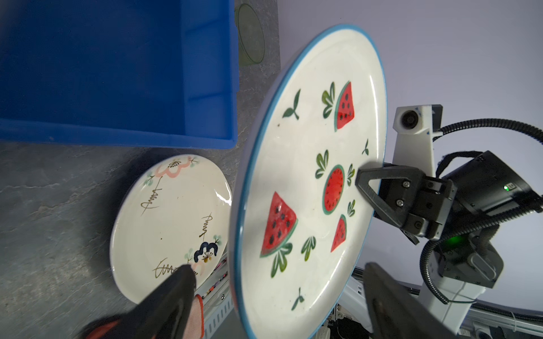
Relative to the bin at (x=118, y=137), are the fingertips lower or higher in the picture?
lower
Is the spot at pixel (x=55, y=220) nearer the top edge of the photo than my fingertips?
yes
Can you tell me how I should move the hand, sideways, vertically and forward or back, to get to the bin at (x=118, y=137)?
12.0 centimetres left; 4.0 centimetres up; 8.2 centimetres forward
